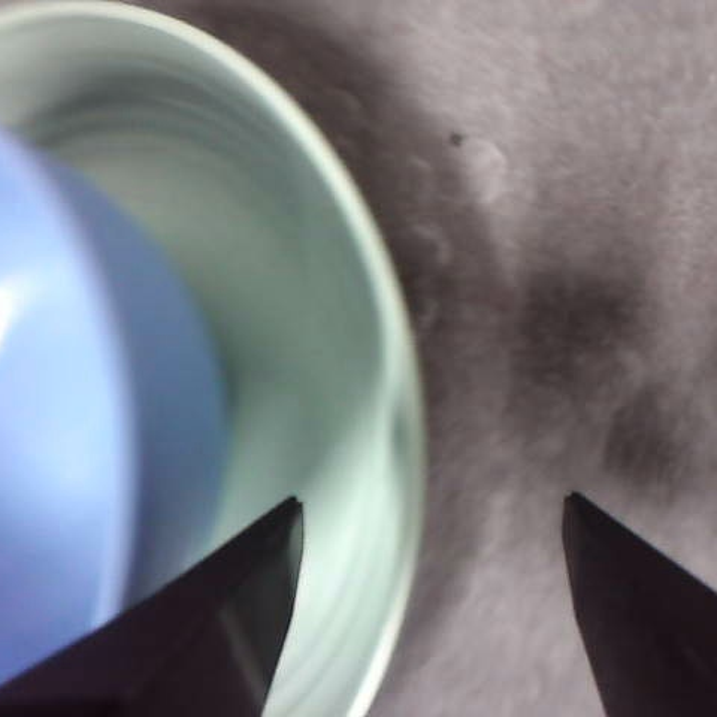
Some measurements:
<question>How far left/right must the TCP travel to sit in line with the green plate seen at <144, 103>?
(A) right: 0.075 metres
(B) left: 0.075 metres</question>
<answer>(B) left: 0.075 metres</answer>
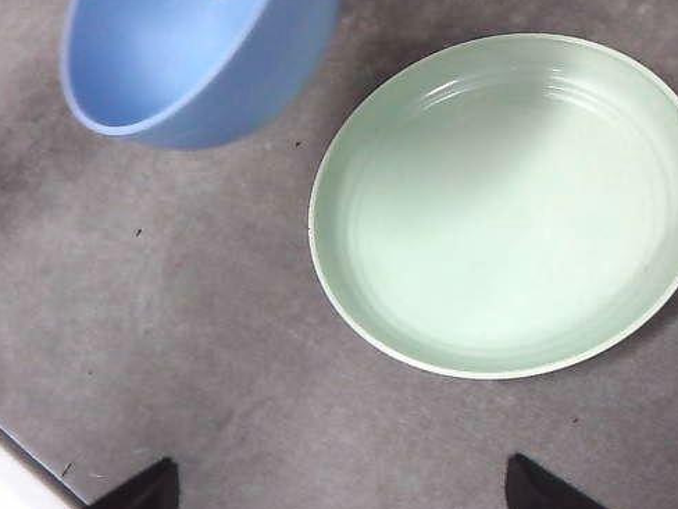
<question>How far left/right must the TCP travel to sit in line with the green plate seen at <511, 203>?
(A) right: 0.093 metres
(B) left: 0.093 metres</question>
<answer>(A) right: 0.093 metres</answer>
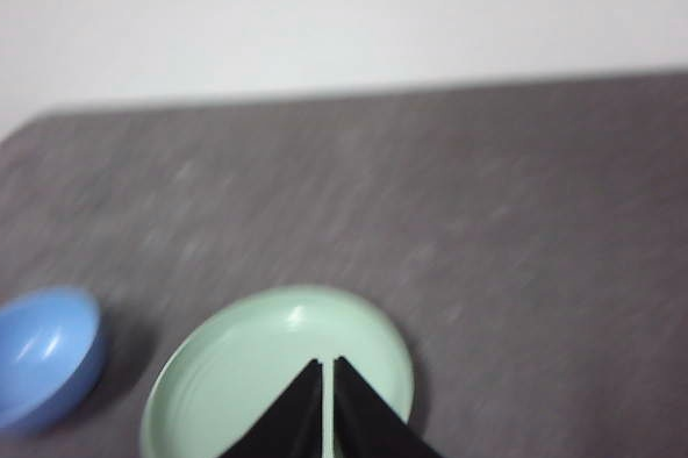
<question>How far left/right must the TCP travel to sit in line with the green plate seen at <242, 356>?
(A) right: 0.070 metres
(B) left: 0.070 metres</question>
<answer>(B) left: 0.070 metres</answer>
